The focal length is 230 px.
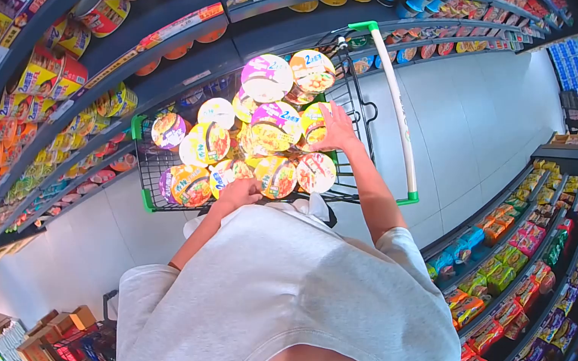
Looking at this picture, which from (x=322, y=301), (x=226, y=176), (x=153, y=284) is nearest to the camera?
(x=322, y=301)

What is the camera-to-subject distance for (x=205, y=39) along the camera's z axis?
27.60 inches

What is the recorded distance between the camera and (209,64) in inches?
27.95

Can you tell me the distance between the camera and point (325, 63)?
0.63 meters

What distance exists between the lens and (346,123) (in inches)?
22.68

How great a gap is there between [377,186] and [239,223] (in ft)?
0.91

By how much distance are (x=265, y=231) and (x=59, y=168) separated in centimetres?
111.0

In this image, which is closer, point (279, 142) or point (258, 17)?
point (279, 142)

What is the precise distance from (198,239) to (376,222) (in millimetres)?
355

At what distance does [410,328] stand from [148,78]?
3.354ft

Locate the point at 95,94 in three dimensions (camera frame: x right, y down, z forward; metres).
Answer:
(-0.539, -0.255, 0.453)

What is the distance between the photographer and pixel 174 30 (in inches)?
15.69

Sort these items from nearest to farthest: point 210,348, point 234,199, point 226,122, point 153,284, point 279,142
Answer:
point 210,348 < point 153,284 < point 234,199 < point 279,142 < point 226,122

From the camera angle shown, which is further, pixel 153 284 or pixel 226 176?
pixel 226 176

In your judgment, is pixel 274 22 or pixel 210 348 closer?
pixel 210 348

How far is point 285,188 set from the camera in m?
0.73

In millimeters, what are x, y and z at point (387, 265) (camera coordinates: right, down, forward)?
(140, 116, 287)

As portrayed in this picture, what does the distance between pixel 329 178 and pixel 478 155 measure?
1.95 metres

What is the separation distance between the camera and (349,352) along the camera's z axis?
0.16 metres

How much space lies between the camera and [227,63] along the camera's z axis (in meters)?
0.71

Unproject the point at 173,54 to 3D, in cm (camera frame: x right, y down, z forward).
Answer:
(-39.8, -45.8, 66.4)

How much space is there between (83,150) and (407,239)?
44.78 inches

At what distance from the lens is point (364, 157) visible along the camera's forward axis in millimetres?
495
